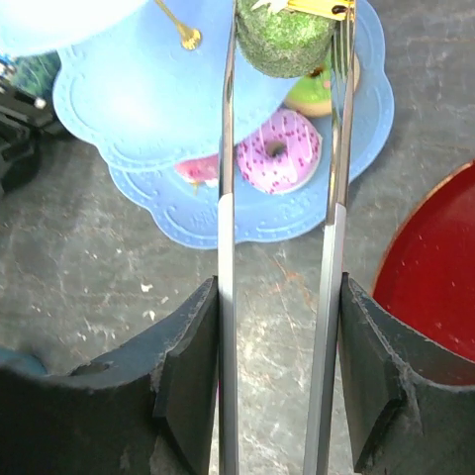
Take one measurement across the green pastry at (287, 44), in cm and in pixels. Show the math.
Physical size ≈ 4.0 cm
Edges: (237, 31), (326, 54)
Size in the image = √((326 − 237)² + (54 − 31)²) = 92 px
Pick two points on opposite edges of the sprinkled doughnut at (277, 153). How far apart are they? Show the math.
Physical size ≈ 6.5 cm
Edges: (249, 182), (313, 128)
Size in the image = √((313 − 249)² + (182 − 128)²) = 84 px
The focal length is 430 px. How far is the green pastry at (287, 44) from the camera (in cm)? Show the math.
Distance = focal length × physical size ÷ size in the image = 430 × 4.0 ÷ 92 = 18.7 cm
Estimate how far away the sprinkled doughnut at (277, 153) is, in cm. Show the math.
Distance = focal length × physical size ÷ size in the image = 430 × 6.5 ÷ 84 = 33.3 cm
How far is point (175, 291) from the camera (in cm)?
37.3
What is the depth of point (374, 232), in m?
0.336
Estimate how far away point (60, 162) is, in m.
0.435
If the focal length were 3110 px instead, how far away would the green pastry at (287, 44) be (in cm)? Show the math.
Distance = focal length × physical size ÷ size in the image = 3110 × 4.0 ÷ 92 = 135.2 cm
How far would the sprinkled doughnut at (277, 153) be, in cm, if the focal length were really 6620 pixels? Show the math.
Distance = focal length × physical size ÷ size in the image = 6620 × 6.5 ÷ 84 = 512.3 cm
